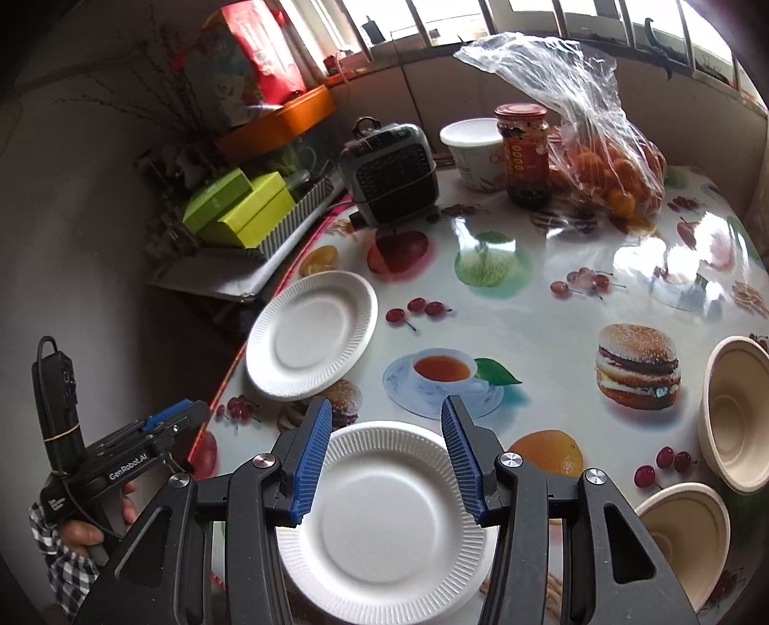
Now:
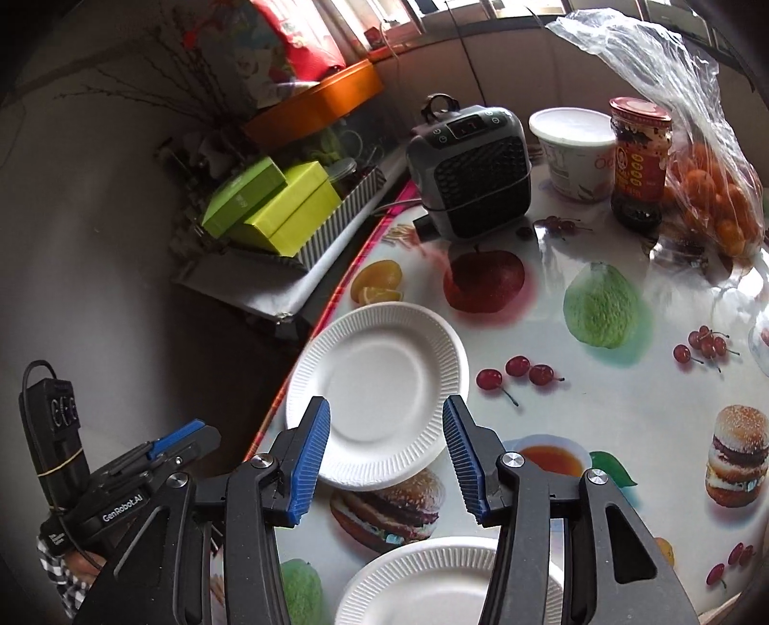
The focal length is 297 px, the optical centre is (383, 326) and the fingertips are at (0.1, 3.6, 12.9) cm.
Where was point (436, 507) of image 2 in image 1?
[355, 409]
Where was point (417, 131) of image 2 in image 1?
[347, 145]
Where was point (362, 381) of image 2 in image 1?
[303, 327]
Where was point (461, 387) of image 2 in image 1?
[372, 322]
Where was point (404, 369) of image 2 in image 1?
[334, 315]
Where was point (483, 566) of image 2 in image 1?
[400, 449]
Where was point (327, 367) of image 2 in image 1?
[277, 321]
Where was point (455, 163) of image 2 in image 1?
[371, 166]
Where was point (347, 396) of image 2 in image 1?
[291, 339]
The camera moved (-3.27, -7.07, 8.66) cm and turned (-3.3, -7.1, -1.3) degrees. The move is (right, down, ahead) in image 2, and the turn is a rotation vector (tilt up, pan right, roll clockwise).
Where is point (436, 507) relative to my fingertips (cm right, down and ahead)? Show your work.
Same point in image 1: (355, 409)
Lens distortion: too large to triangulate
Depth: about 18.5 cm
Right of the camera: about 3.8 cm
Down from the camera: about 13.2 cm
From the fingertips = (right, down, depth) - fingertips = (3.8, 13.2, 18.5) - (0.1, 3.6, 12.9) = (3.7, 9.6, 5.6) cm
Is that point where the fingertips would close? no
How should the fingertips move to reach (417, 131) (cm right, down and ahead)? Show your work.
Same point in image 1: (347, 145)
Lens distortion: too large to triangulate
Depth: about 22.3 cm
Right of the camera: about 3.1 cm
Down from the camera: about -17.5 cm
From the fingertips = (right, down, depth) - fingertips = (3.1, -17.5, 22.3) - (0.1, 3.6, 12.9) = (3.0, -21.1, 9.4) cm
Is that point where the fingertips would close? no
